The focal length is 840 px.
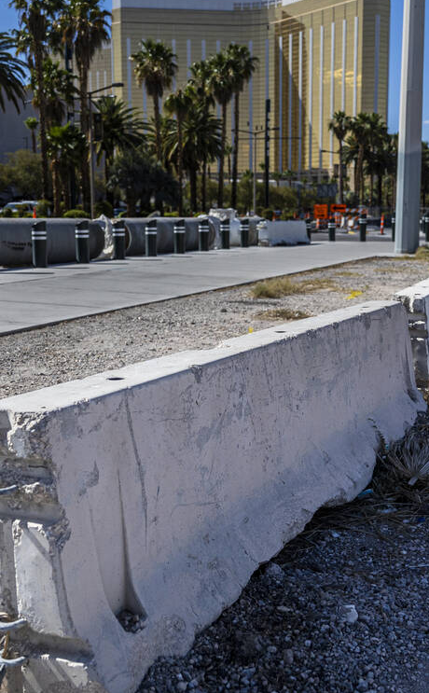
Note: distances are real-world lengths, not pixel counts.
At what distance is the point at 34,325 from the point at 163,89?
193 ft

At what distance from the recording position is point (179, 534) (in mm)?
3243

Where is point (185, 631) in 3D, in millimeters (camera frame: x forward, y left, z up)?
(3063, 106, -1036)

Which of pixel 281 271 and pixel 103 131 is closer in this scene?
pixel 281 271

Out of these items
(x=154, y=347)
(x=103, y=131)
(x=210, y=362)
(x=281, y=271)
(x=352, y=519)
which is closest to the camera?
(x=210, y=362)

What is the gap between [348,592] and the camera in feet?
12.2

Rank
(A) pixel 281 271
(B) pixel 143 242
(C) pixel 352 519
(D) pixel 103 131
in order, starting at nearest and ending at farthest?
1. (C) pixel 352 519
2. (A) pixel 281 271
3. (B) pixel 143 242
4. (D) pixel 103 131

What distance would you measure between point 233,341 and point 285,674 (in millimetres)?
1652

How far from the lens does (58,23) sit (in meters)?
51.2

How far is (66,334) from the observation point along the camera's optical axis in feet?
32.6

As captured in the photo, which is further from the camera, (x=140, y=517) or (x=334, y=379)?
(x=334, y=379)

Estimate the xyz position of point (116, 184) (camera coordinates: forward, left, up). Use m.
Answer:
(64.88, 7.58, 12.54)

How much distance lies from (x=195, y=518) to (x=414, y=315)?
3.75 meters

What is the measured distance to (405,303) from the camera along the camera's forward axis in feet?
21.4

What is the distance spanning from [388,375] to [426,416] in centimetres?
68

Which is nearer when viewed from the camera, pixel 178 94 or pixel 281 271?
pixel 281 271

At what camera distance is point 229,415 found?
3.66 m

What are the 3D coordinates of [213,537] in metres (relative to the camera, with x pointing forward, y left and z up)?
(3.45, 0.01, -0.78)

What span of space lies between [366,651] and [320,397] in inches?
65.2

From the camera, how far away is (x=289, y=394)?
4272mm

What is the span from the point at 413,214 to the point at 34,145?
2404 inches

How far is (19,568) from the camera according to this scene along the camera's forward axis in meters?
2.71

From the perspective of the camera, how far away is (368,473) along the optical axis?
16.2 feet
